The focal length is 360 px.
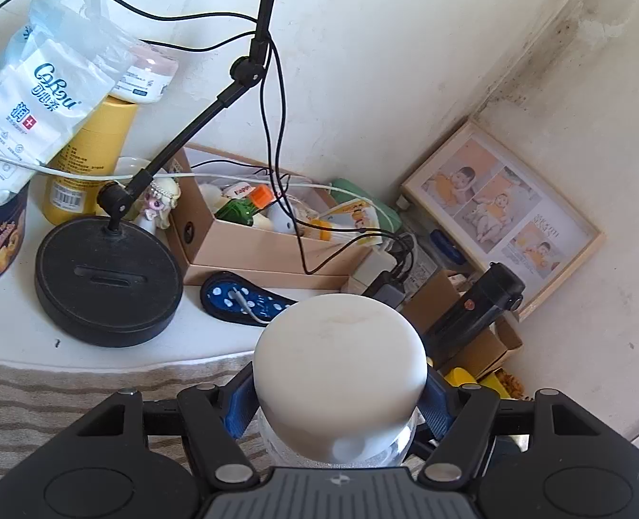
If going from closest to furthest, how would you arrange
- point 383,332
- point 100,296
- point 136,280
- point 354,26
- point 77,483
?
point 77,483 < point 383,332 < point 100,296 < point 136,280 < point 354,26

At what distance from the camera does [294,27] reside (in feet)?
1.344

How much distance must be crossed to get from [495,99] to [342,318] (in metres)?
0.751

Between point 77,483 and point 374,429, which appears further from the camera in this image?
point 374,429

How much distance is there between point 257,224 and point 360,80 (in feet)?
1.008

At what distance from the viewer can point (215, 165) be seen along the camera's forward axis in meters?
0.466

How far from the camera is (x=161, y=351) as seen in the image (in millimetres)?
305

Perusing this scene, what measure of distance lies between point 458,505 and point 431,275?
0.623m

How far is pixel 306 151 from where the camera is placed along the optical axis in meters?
0.582

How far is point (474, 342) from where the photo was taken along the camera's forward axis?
1.739 ft

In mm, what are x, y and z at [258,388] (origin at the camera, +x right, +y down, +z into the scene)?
(-20, 42, 111)

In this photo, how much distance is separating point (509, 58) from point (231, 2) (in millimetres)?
598

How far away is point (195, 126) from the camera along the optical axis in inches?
13.05

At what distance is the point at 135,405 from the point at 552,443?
102 mm

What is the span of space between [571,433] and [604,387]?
62.5 centimetres

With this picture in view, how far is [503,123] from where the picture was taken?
2.113 ft

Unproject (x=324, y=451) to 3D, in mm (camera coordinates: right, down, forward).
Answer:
(1, 61, 102)

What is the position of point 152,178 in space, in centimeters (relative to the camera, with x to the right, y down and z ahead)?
(-17.1, -8.4, 33.0)

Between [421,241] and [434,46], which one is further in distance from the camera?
[421,241]

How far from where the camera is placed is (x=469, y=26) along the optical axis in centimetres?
51.5

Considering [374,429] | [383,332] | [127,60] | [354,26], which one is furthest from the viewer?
[354,26]

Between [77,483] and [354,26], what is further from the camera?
[354,26]

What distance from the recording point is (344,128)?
0.584m
